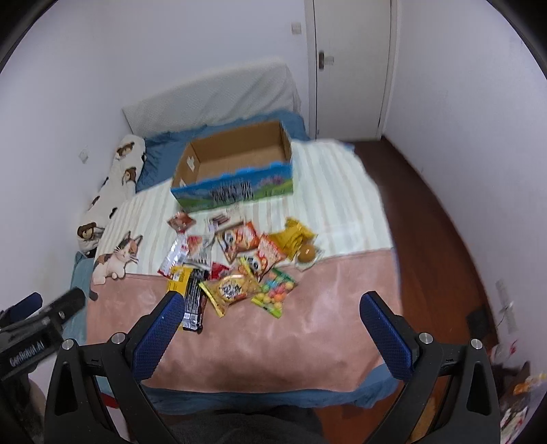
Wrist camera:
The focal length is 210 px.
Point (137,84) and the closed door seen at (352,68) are 1.90 metres apart.
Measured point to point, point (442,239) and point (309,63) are 1.79 metres apart.
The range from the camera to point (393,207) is 1.45 metres.
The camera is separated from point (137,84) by 1.21 metres.
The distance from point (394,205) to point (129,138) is 2.25 metres.
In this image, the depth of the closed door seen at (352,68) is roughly 1.38 metres.
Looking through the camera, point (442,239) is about 1.24 metres away.
